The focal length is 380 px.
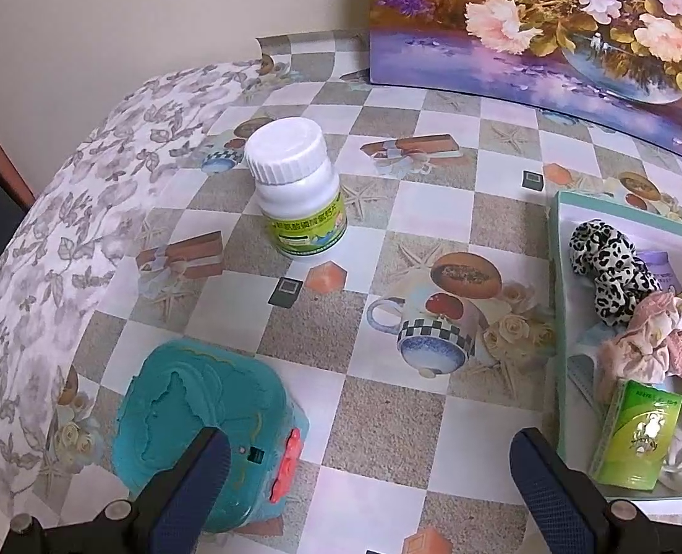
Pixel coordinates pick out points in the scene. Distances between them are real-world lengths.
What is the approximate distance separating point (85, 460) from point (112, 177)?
0.36 m

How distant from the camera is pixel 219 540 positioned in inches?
7.47

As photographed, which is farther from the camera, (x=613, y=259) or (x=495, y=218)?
(x=495, y=218)

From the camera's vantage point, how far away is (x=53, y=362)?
284 mm

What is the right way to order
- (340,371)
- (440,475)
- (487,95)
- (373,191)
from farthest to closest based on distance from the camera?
(487,95) > (373,191) > (340,371) > (440,475)

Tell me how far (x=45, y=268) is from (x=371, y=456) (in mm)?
429

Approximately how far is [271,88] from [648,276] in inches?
19.21

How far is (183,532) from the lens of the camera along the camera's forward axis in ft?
0.23

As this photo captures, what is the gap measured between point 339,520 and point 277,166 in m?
0.21

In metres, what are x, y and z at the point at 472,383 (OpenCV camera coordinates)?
(0.084, 0.067, 0.227)

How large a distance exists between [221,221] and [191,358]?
0.654ft

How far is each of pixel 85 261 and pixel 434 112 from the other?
0.42 m

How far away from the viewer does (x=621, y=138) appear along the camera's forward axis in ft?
1.14

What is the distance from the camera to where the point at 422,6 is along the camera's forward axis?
1.162 ft

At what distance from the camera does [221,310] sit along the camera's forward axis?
284 mm

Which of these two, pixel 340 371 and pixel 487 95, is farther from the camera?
pixel 487 95

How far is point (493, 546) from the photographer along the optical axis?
16.7 centimetres

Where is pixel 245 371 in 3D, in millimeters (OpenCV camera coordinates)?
(-43, 41, 161)

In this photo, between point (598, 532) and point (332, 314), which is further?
point (332, 314)

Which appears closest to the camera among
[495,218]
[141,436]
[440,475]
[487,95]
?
[141,436]

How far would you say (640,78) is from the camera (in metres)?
0.30

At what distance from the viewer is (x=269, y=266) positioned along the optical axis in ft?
0.99

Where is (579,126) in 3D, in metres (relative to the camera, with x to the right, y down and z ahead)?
(0.276, -0.190, 0.362)
